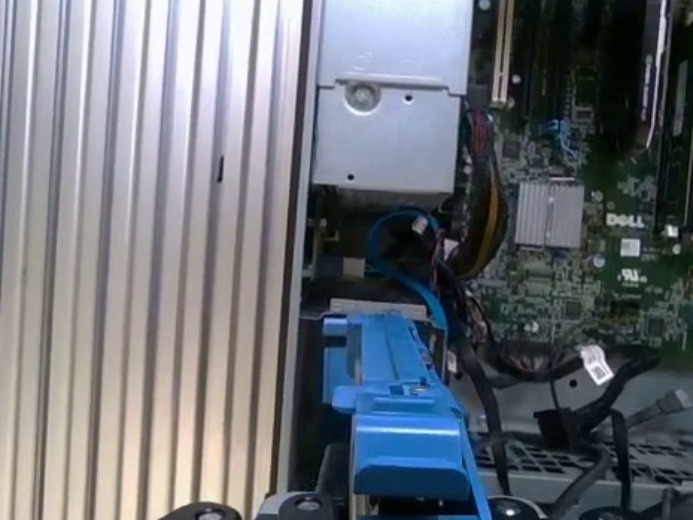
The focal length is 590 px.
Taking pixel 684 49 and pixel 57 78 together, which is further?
pixel 57 78

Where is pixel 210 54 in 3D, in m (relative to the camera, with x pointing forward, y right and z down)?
(0.438, -0.100, -0.151)

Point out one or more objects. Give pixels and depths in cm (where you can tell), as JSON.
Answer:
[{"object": "blue carrier", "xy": [409, 473], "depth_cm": 10.1}, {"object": "blue cable", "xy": [426, 295]}]

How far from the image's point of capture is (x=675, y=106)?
15.15 inches

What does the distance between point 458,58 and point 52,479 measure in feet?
1.347

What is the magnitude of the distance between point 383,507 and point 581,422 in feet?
0.458

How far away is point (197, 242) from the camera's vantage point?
43.6 centimetres

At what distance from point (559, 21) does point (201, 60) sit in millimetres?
253

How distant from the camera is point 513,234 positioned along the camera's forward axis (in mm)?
400

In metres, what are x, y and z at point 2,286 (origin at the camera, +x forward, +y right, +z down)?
(0.437, -0.258, 0.020)

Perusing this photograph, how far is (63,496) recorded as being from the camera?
43.8cm

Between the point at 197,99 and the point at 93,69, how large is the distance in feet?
0.262

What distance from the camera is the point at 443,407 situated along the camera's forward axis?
11.8 cm

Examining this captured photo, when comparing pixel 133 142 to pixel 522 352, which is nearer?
pixel 522 352

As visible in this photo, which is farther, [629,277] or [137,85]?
[137,85]

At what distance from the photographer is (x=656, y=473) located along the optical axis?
34.4 centimetres

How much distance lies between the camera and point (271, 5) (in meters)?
0.439

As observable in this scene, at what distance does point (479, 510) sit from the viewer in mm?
102
